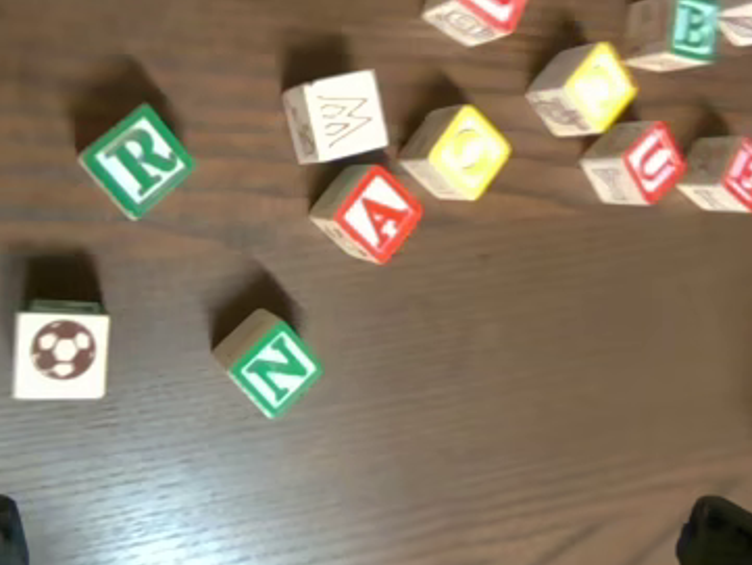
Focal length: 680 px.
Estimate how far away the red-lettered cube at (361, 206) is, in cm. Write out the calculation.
Physical span ≈ 3.8 cm
Edge pixels: (334, 181), (401, 244)
Span in the image = √((401 - 334)² + (244 - 181)²) = 92 px
Depth = focal length · physical span / span in the image = 680 · 3.8 / 92 = 28.1 cm
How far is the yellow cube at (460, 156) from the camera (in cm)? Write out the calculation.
Physical span ≈ 3.8 cm
Edge pixels: (424, 124), (489, 182)
Span in the image = √((489 - 424)² + (182 - 124)²) = 87 px
Depth = focal length · physical span / span in the image = 680 · 3.8 / 87 = 29.7 cm
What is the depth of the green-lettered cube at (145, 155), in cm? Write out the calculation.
Physical span ≈ 3.0 cm
Edge pixels: (105, 190), (172, 134)
Span in the image = √((172 - 105)² + (190 - 134)²) = 87 px
Depth = focal length · physical span / span in the image = 680 · 3.0 / 87 = 23.4 cm
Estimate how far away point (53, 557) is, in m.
0.274
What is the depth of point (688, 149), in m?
0.373
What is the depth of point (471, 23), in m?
0.287
